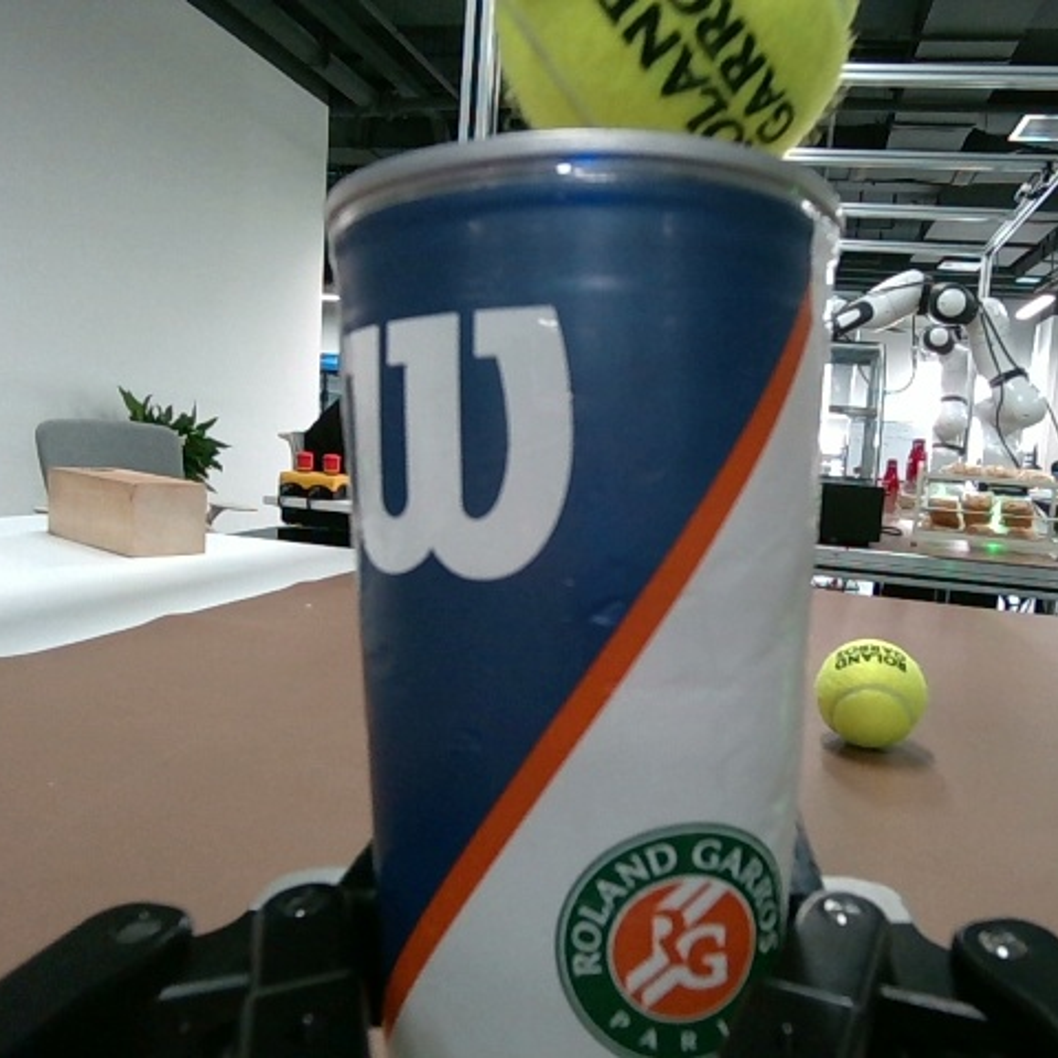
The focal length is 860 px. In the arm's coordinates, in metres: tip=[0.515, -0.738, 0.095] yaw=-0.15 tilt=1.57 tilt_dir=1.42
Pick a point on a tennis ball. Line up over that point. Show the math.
Tennis ball: at (746, 71)
Going straight down, the gripper lands: below the image
Offset right in the image ≈ 0.012 m
Offset up in the image ≈ -0.055 m (measured parallel to the ground, though from here the point appears above the landing spot)
Image right, in the arm's axes = (cos(yaw), sin(yaw)) = (cos(-0.15), sin(-0.15)) = (0.989, -0.149)
Image up, in the arm's axes = (-sin(yaw), cos(yaw)) = (0.149, 0.989)
Move = offset right · image right + offset up · image up = 0.012 · (0.989, -0.149) + (-0.055) · (0.149, 0.989) = (0.004, -0.056) m
Goal = tip + move = (0.515, -0.738) + (0.004, -0.056) = (0.519, -0.794) m
Distance to move = √(0.004² + (-0.056)²) = 0.056 m
Lined up before moving (within 0.02 m)? 0.056 ≥ 0.02, so no
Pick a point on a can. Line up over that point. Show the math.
Can: at (585, 342)
Going straight down, the gripper lands: below the image
Offset right in the image ≈ -0.003 m
Offset up in the image ≈ -0.069 m (measured parallel to the ground, though from here the point appears above the landing spot)
Image right, in the arm's axes = (cos(yaw), sin(yaw)) = (cos(-0.15), sin(-0.15)) = (0.989, -0.149)
Image up, in the arm's axes = (-sin(yaw), cos(yaw)) = (0.149, 0.989)
Move = offset right · image right + offset up · image up = -0.003 · (0.989, -0.149) + (-0.069) · (0.149, 0.989) = (-0.013, -0.068) m
Goal = tip + move = (0.515, -0.738) + (-0.013, -0.068) = (0.502, -0.806) m
Distance to move = √((-0.013)² + (-0.068)²) = 0.069 m
Lined up before moving (within 0.02 m)? 0.069 ≥ 0.02, so no
